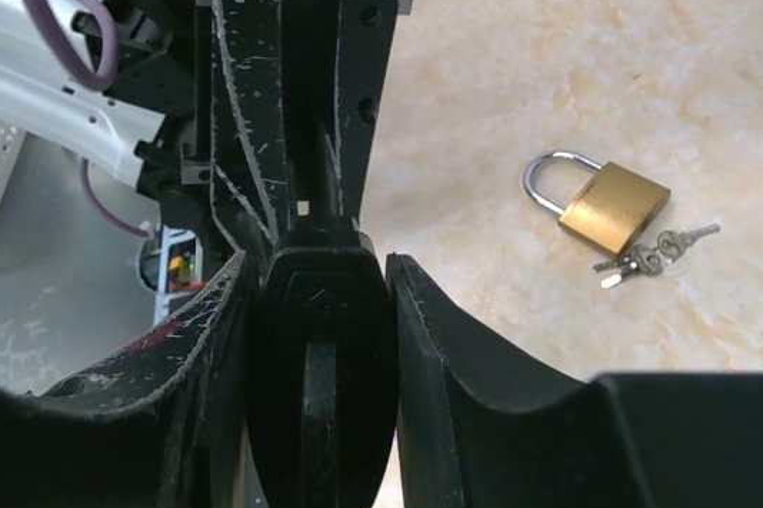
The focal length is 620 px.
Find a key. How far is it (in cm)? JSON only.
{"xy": [677, 240], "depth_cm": 43.5}
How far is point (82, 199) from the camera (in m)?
0.656
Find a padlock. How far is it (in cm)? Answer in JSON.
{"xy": [613, 207], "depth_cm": 44.8}
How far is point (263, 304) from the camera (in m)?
0.116
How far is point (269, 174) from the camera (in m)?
0.209
